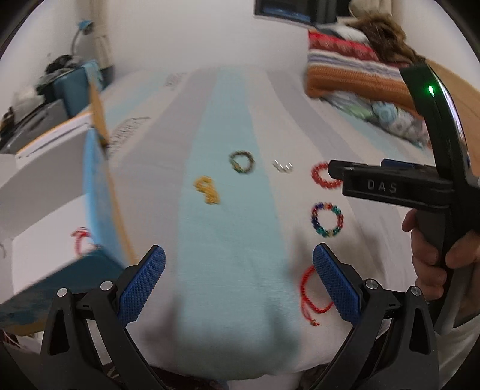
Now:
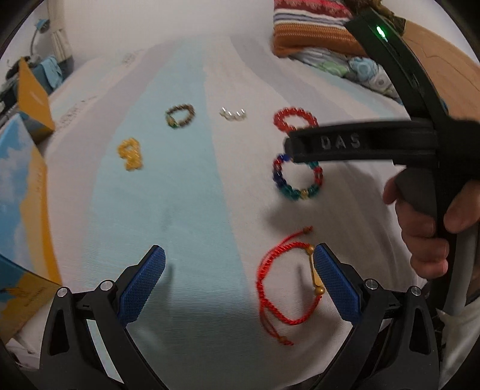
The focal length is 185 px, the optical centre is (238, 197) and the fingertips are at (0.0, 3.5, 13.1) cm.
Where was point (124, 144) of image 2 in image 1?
[199, 180]
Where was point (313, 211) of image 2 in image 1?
[335, 245]
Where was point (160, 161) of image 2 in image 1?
[233, 200]
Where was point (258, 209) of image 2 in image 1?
[302, 242]
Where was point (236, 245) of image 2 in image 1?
[289, 264]
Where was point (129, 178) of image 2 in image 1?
[211, 210]
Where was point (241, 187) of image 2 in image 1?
[292, 226]
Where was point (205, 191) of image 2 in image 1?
[269, 227]
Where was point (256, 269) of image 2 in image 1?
[299, 278]
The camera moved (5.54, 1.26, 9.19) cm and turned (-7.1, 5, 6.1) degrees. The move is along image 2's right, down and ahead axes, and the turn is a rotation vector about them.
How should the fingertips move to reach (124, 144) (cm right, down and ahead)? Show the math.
Same point in image 1: (199, 180)
Lens distortion: too large to triangulate
Depth by eye: about 20.2 cm
Right of the camera: about -15.1 cm
Down from the camera: about -6.9 cm
Offset = (right, down, depth) - fingertips = (-15.1, -6.9, 20.2) - (0.0, 3.5, 13.1) = (-15.1, -10.4, 7.1) cm
Between the fingers? no
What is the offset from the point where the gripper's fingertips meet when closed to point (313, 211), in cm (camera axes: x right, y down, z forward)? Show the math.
Same point in image 1: (335, 245)
Lens distortion: too large to triangulate
Depth by eye: about 17.2 cm
Right of the camera: about 7.3 cm
Down from the camera: about 1.4 cm
Offset = (right, down, depth) - fingertips = (7.3, 1.4, 17.2) - (0.0, 3.5, 13.1) = (7.3, -2.1, 4.1) cm
Between the fingers? no
